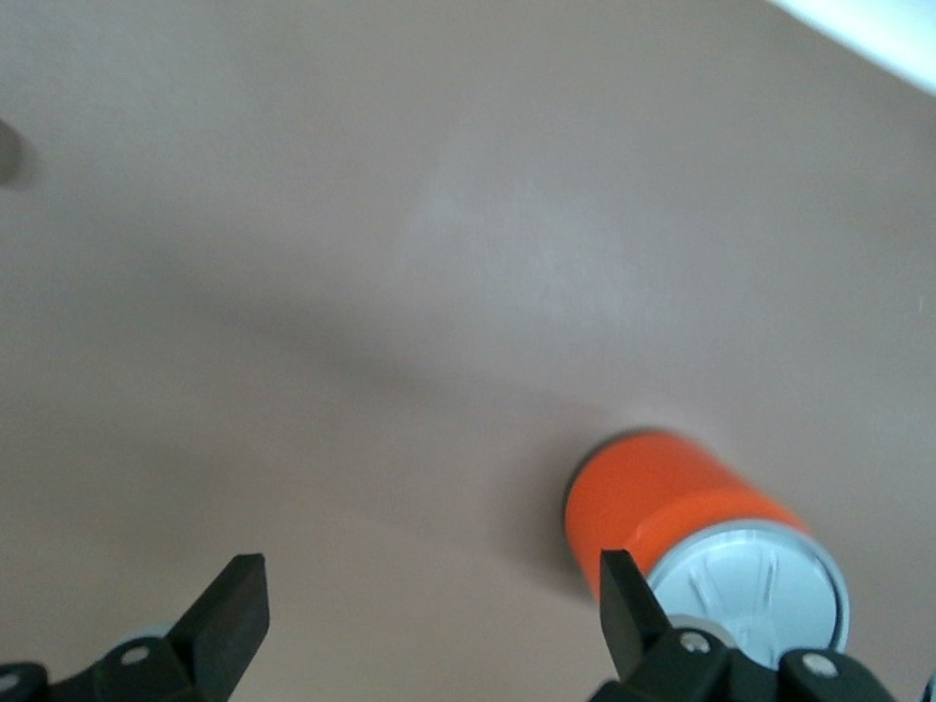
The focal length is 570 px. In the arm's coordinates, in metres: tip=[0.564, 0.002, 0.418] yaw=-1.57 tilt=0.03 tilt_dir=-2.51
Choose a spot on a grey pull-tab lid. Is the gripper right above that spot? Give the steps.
Grey pull-tab lid: pixel (758, 578)
Spot straight below the gripper: (450, 354)
Offset right in the picture ~ 0.227 m
Offset up in the picture ~ -0.141 m
Picture right, in the arm's axes = (cos(yaw), sin(yaw)) = (cos(-1.57), sin(-1.57)) = (0.001, -1.000)
Picture up, in the arm's axes = (-sin(yaw), cos(yaw)) = (1.000, 0.001)
Move = offset right * picture right + offset up * picture up = 0.227 * (0.001, -1.000) + (-0.141) * (1.000, 0.001) = (-0.141, -0.227) m
Target = tip + move = (0.564, 0.002) + (-0.141, -0.227) = (0.423, -0.225) m
Distance to move = sqrt((-0.141)**2 + (-0.227)**2) = 0.267 m
Lined up (within 0.02 m)? 0.267 >= 0.02, so no
